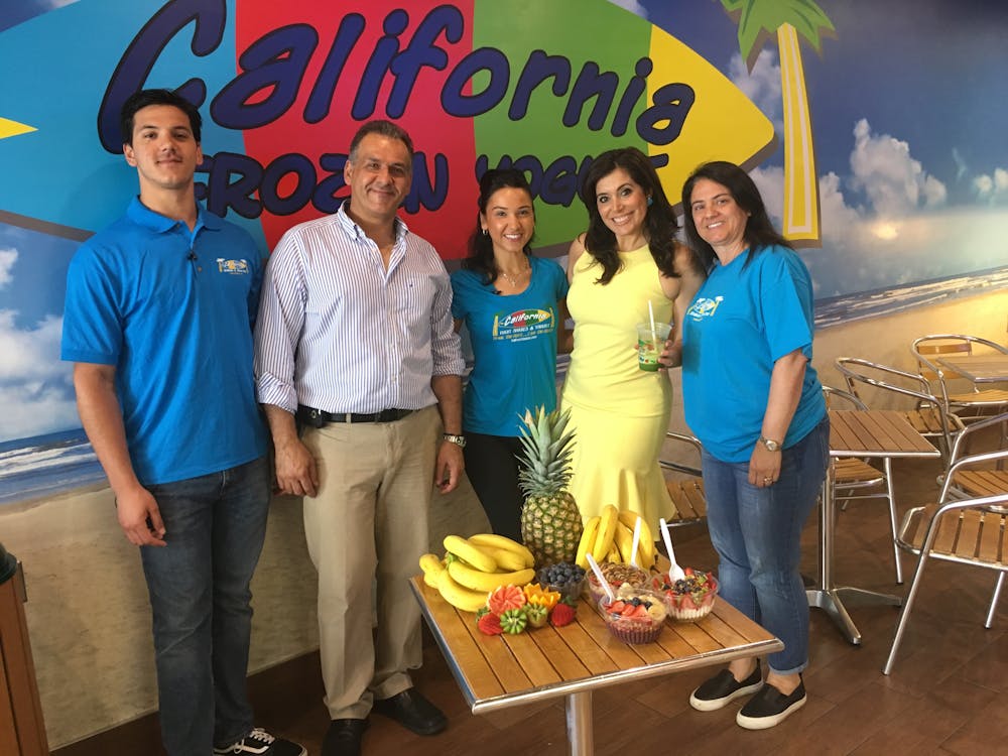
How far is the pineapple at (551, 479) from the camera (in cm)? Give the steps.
Edges: (543, 408), (546, 567)
Actual span parallel to the image plane ≈ 38.6 cm
Apparent span = √((546 − 543)² + (567 − 408)²) = 159 px
Focal length ≈ 800 px
Distance from the camera = focal length × actual span ÷ apparent span = 800 × 38.6 ÷ 159 = 194.2 cm
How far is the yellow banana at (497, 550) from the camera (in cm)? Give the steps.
Edges: (472, 535), (533, 567)
Actual span parallel to the image plane ≈ 17.0 cm
Apparent span = √((533 − 472)² + (567 − 535)²) = 69 px
Distance from the camera = focal length × actual span ÷ apparent span = 800 × 17.0 ÷ 69 = 197.1 cm
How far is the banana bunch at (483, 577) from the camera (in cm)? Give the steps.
Edges: (421, 572), (535, 572)
Actual span parallel to the image plane ≈ 26.4 cm
Apparent span = 535 − 421 = 114 px
Distance from the camera = focal length × actual span ÷ apparent span = 800 × 26.4 ÷ 114 = 185.3 cm
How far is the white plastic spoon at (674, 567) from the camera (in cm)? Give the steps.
Edges: (663, 519), (678, 581)
Actual span parallel to the image plane ≈ 14.5 cm
Apparent span = √((678 − 663)² + (581 − 519)²) = 64 px
Distance from the camera = focal length × actual span ÷ apparent span = 800 × 14.5 ÷ 64 = 181.2 cm
